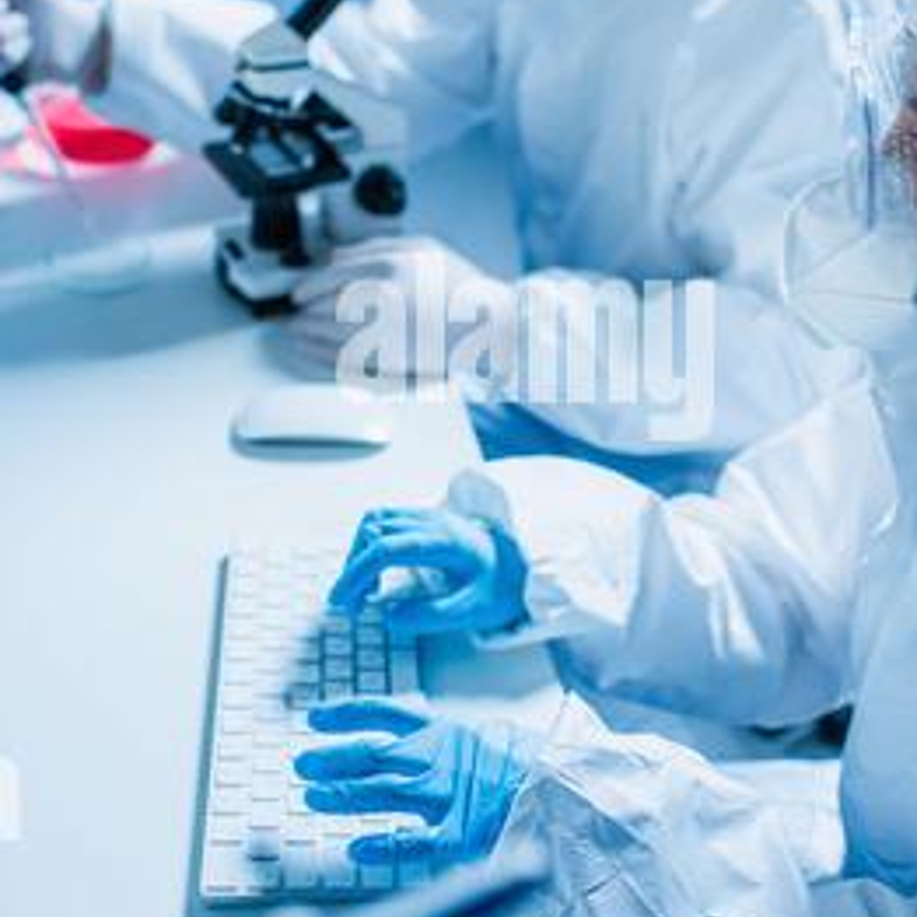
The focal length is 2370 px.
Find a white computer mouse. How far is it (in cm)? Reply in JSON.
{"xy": [316, 418], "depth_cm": 191.8}
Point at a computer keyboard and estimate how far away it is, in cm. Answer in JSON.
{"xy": [278, 729], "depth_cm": 160.7}
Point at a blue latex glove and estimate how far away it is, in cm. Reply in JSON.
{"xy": [418, 782], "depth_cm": 154.5}
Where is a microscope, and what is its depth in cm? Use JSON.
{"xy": [302, 155], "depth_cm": 214.8}
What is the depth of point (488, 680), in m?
1.70
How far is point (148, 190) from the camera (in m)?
2.34
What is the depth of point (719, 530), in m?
1.85
